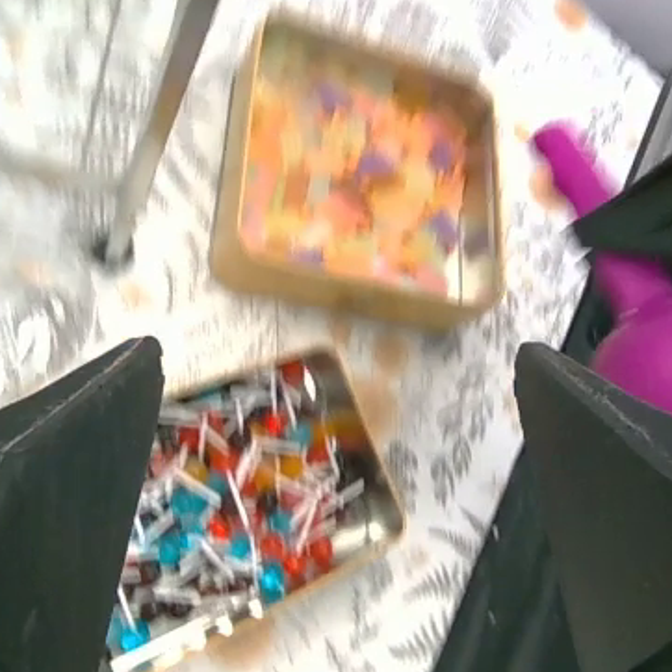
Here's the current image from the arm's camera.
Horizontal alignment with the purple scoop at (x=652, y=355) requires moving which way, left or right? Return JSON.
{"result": "right"}
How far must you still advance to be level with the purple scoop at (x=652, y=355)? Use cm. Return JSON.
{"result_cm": 7.4}
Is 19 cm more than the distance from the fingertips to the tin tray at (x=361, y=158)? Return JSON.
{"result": false}
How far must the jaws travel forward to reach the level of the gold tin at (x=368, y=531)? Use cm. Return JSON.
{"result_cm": 7.2}
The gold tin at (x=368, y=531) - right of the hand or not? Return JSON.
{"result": true}
